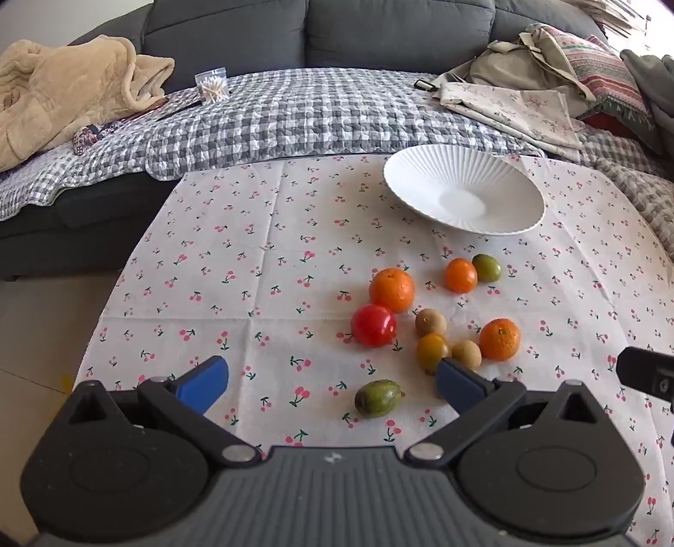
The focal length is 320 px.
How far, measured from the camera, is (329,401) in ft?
0.771

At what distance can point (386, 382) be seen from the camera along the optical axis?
22.4 centimetres

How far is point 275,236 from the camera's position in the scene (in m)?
0.372

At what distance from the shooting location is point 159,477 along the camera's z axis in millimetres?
45

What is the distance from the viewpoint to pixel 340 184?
0.439m

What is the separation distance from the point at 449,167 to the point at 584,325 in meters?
0.285

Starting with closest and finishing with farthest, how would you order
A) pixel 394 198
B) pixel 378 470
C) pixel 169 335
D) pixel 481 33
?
pixel 378 470 → pixel 169 335 → pixel 394 198 → pixel 481 33

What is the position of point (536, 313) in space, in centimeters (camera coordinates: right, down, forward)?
(20.1, 3.8, 27.4)

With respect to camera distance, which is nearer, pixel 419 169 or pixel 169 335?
pixel 169 335

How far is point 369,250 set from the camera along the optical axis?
13.70 inches

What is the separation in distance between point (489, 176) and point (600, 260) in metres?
0.200

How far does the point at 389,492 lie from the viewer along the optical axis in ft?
0.156

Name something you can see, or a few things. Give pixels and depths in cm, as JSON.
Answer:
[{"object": "tabletop", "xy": [259, 236], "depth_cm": 37.3}, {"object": "red tomato", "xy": [373, 324], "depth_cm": 25.4}, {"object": "green fruit", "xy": [378, 398], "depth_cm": 21.5}, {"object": "white ribbed plate", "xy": [422, 172], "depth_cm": 41.8}, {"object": "small orange fruit", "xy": [461, 275], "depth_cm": 29.0}]

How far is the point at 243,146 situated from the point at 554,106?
0.659 meters

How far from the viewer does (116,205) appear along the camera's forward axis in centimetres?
54.9

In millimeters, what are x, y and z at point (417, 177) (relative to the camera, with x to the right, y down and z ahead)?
(109, -131, 410)

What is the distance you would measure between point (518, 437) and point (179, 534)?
7.1 centimetres

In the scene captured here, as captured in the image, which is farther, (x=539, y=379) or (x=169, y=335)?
(x=169, y=335)
